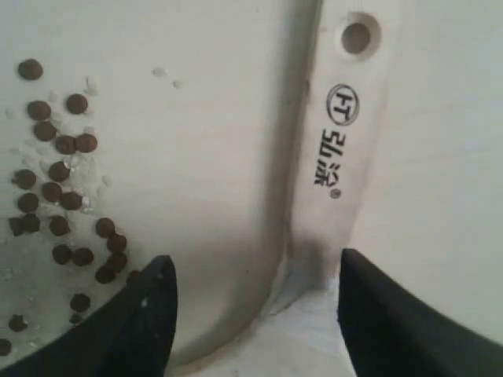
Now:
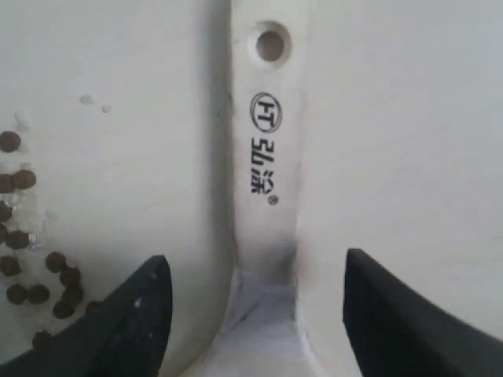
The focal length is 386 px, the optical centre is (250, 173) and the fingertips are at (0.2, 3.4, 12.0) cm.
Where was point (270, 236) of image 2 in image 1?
[326, 229]
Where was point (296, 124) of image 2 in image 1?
[372, 120]
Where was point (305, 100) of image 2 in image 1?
[384, 97]
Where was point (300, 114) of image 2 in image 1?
[377, 110]
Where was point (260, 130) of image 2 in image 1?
[333, 122]
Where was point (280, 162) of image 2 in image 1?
[348, 157]
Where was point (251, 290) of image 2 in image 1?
[298, 280]
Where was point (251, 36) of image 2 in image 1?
[339, 26]
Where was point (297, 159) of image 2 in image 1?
[367, 155]
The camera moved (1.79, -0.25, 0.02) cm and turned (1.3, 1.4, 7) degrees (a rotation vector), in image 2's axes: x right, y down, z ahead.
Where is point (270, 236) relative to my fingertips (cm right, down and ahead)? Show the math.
In image 1: (326, 229)
Lens distortion: small
Without the rotation = (326, 229) rotated by (-1.3, -1.4, -7) degrees = (323, 229)
Parallax in x = 323 − 270 = 53 px
Pixels from centre = 323 − 250 = 73 px
Depth = (focal length × move right − pixels from centre × move ahead) ÷ parallax = (386 × 1.79 − 73 × 0.02) ÷ 53 = (690.94 − 1.46) ÷ 53 = 689.48 ÷ 53 = 13.0 cm
Right of the camera = (x − centre x) × depth ÷ focal length = (270 − 250) × 13.0 ÷ 386 = 0.7 cm
Down from the camera = (y − centre y) × depth ÷ focal length = (236 − 173) × 13.0 ÷ 386 = 2.1 cm
From the fingertips = (right, down, depth) − fingertips = (0.7, 2.1, 13.0) − (0.2, 3.4, 12.0) = (0.5, -1.3, 1.0) cm
Between the fingers? maybe
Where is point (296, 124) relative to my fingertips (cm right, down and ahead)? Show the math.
In image 1: (372, 120)
Lens distortion: small
Without the rotation = (372, 120) rotated by (-1.3, -1.4, -7) degrees = (355, 115)
Parallax in x = 355 − 296 = 59 px
Pixels from centre = 355 − 250 = 105 px
Depth = (focal length × move right − pixels from centre × move ahead) ÷ parallax = (386 × 1.79 − 105 × 0.02) ÷ 59 = (690.94 − 2.1) ÷ 59 = 688.84 ÷ 59 = 11.7 cm
Right of the camera = (x − centre x) × depth ÷ focal length = (296 − 250) × 11.7 ÷ 386 = 1.4 cm
Down from the camera = (y − centre y) × depth ÷ focal length = (124 − 173) × 11.7 ÷ 386 = -1.5 cm
From the fingertips = (right, down, depth) − fingertips = (1.4, -1.5, 11.7) − (0.2, 3.4, 12.0) = (1.2, -4.9, -0.3) cm
Between the fingers? no
